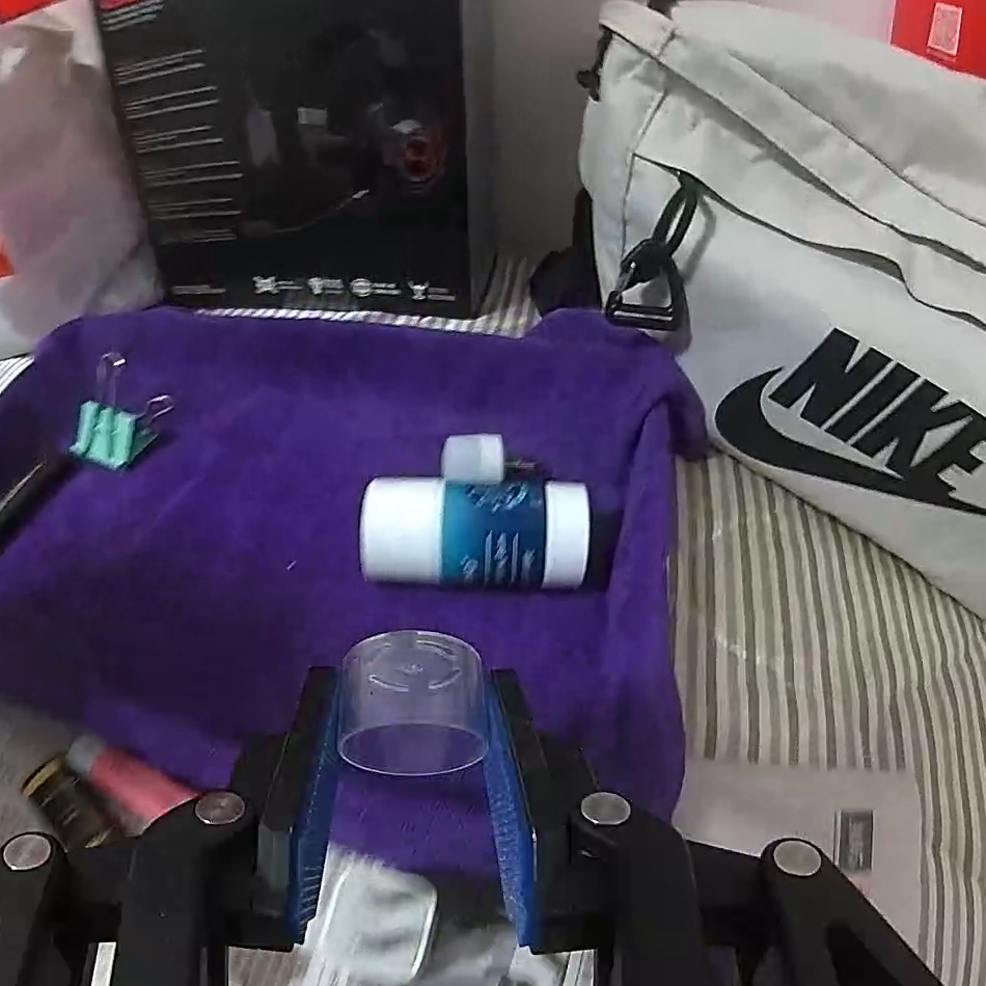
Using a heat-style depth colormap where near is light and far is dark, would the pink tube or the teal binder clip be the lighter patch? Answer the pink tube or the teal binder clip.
The pink tube
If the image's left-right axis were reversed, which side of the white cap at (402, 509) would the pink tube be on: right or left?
Right
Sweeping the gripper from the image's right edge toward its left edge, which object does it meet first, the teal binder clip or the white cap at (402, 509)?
The white cap
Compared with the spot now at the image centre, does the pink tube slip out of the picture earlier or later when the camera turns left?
Later
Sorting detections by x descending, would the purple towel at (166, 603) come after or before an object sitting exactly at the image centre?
After
